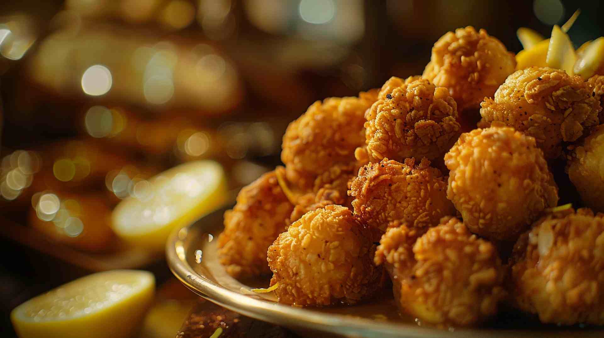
**Tell me how far into the scene the lemon peel strip at (284, 185) sits, measured from the camera.**
Around 31.2 cm.

**Tell me how far into the scene the spot at (596, 196) sits, measured from the camera.**
Around 25.8 cm.

**Tell me how far into the scene the lemon wedge at (169, 203) sits, measured from the camera.**
Around 45.5 cm.

